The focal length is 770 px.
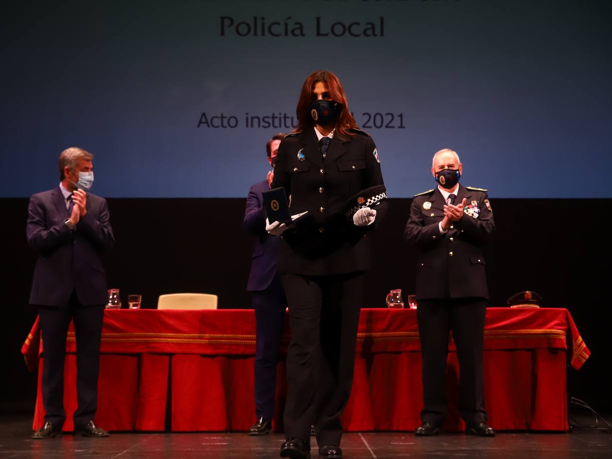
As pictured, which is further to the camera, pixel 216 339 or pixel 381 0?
pixel 381 0

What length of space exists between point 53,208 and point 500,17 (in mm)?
3943

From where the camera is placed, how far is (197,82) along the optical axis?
6.34 meters

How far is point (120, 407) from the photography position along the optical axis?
15.2 ft

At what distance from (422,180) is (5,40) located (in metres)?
3.59

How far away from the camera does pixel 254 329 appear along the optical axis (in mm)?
4723

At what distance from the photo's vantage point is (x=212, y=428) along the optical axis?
4.61 m

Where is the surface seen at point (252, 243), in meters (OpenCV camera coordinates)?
(-0.45, 0.12, 6.52)

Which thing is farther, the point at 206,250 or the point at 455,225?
the point at 206,250

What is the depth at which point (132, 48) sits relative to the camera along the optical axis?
6.29 metres

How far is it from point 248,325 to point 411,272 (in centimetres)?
221

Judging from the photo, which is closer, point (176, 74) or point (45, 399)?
point (45, 399)

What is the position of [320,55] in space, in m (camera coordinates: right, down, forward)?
(0.12, -1.43, 6.34)

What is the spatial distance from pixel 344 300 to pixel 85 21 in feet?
13.5

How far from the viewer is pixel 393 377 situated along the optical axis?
4.75m

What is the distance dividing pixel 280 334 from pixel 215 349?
436mm

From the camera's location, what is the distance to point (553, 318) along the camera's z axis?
468cm

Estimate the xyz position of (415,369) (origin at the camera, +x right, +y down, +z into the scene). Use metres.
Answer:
(0.67, 0.86, 4.74)

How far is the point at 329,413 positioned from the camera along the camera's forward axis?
129 inches

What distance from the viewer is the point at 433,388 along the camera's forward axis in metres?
4.39

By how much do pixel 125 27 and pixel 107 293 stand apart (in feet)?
8.73
